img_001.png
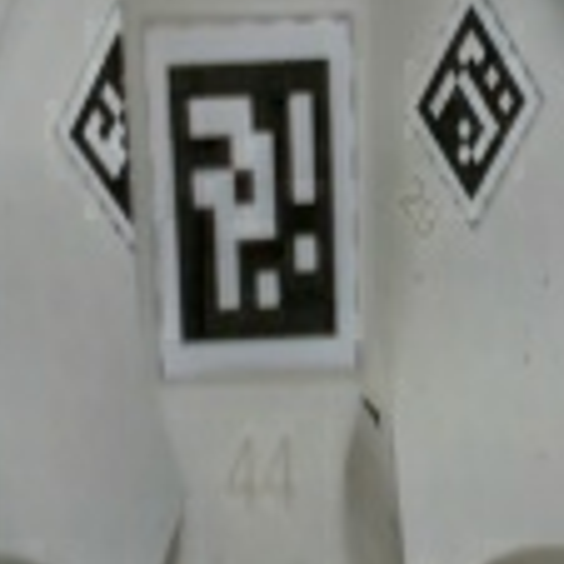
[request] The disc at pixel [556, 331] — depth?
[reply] about 205mm
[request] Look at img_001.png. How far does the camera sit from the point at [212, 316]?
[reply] about 100mm
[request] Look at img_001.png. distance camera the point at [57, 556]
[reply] about 220mm
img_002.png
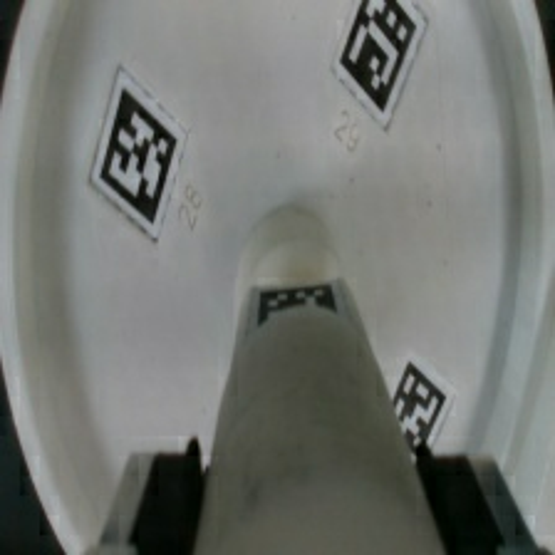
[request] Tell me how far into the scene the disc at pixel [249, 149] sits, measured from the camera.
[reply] about 141mm
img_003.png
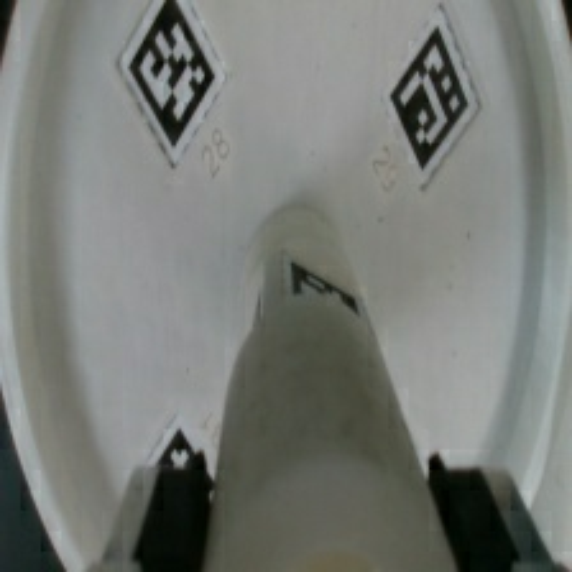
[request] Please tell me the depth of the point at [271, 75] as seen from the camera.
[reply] about 136mm
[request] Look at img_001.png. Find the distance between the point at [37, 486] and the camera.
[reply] about 218mm
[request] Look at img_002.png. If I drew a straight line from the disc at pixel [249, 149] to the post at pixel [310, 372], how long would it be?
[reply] about 75mm
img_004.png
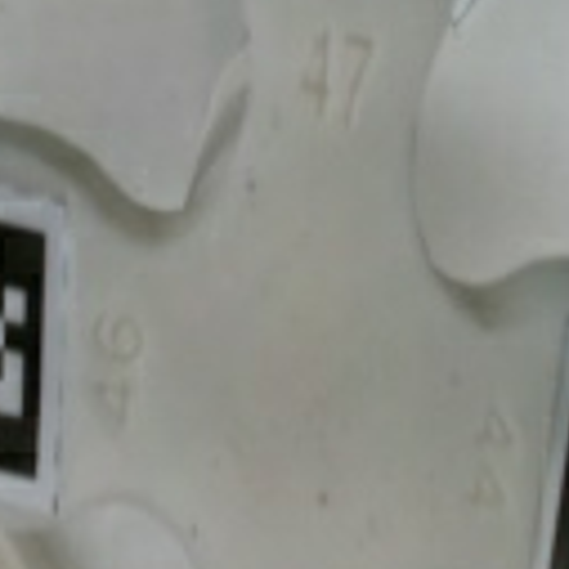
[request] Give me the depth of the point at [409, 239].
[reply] about 90mm
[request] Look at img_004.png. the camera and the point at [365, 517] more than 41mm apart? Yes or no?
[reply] yes
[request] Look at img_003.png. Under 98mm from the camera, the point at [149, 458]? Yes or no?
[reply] no
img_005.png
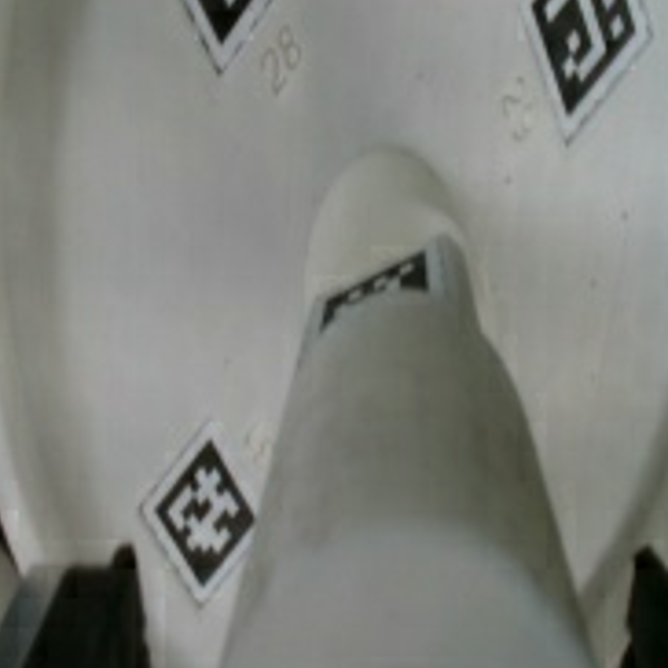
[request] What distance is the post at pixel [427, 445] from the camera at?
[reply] about 60mm
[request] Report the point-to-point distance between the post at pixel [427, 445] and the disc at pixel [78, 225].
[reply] about 111mm
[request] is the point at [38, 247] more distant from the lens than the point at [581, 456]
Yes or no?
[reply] no
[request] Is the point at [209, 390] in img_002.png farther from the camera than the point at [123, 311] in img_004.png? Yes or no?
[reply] yes
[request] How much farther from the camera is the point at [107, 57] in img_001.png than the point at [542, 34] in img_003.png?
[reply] 74mm
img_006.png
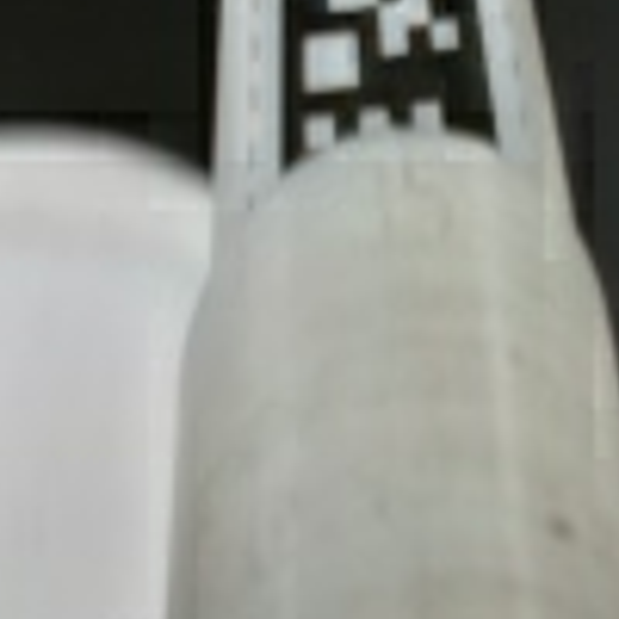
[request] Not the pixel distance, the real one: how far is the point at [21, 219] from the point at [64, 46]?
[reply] about 26mm
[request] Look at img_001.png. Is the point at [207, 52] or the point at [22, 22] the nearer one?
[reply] the point at [207, 52]
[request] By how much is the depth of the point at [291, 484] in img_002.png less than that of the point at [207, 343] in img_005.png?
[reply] 90mm
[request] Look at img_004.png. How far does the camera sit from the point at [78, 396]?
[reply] about 93mm
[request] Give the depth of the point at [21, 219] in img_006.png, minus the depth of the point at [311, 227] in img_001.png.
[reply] 105mm
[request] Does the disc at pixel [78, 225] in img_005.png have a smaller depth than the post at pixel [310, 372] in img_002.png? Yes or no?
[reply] no
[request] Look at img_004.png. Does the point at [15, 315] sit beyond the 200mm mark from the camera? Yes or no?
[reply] no
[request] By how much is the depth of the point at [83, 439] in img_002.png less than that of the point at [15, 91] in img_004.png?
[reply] 40mm
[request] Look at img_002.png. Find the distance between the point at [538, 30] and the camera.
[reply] about 130mm
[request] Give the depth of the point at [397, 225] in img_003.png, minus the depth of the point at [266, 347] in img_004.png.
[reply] 56mm
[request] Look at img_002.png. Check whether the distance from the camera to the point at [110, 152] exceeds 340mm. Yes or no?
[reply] no
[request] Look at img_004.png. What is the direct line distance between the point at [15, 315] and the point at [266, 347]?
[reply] about 33mm
